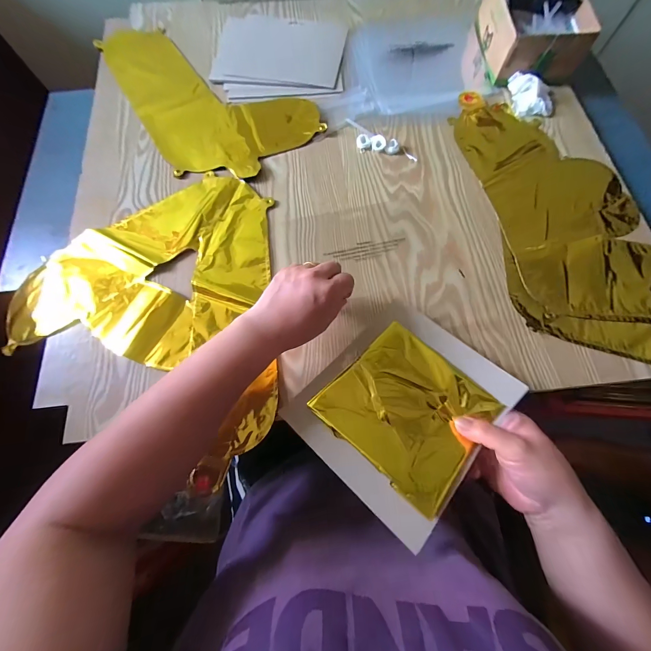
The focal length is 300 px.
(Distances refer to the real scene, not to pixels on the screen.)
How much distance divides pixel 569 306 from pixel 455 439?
240 millimetres

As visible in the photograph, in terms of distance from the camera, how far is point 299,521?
31.2 cm

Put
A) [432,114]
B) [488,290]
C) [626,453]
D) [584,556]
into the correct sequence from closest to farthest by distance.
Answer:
[584,556] → [488,290] → [432,114] → [626,453]

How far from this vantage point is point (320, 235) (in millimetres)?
420

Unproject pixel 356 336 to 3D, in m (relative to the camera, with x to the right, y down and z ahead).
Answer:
(0.038, 0.013, 0.364)

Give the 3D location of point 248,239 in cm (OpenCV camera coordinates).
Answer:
(-10.7, -11.9, 41.6)

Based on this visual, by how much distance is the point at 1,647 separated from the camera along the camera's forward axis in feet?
0.54

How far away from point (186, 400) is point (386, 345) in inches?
7.95

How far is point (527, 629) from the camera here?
17.8 cm

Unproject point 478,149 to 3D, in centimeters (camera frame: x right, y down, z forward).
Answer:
(24.1, -27.8, 47.2)

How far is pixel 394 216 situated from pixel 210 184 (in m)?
0.28

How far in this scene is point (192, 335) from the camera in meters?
0.37

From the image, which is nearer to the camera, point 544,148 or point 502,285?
point 502,285

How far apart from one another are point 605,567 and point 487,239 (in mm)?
354

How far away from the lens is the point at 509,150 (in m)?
0.46

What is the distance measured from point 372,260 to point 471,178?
206mm

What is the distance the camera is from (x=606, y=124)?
52.0 cm

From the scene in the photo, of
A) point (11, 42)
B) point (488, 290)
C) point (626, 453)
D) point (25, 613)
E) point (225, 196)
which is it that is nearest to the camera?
point (25, 613)

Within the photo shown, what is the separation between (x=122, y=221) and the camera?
432 millimetres

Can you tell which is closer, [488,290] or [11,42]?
[488,290]

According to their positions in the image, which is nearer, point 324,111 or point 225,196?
point 225,196

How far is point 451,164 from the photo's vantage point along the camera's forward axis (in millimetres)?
455

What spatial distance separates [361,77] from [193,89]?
294 mm
